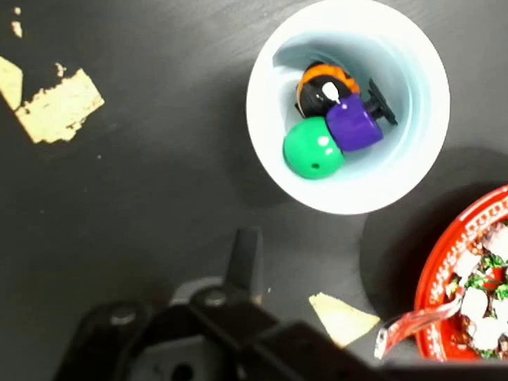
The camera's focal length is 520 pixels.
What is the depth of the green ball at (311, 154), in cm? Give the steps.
Actual size ≈ 3.3 cm
Endpoints: (295, 124), (325, 178)
Size in the image = √((325 − 295)² + (178 − 124)²) = 62 px
Distance = focal length × actual size ÷ size in the image = 520 × 3.3 ÷ 62 = 27.7 cm
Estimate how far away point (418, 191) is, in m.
0.378
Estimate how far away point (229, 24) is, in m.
0.331
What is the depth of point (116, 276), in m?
0.345
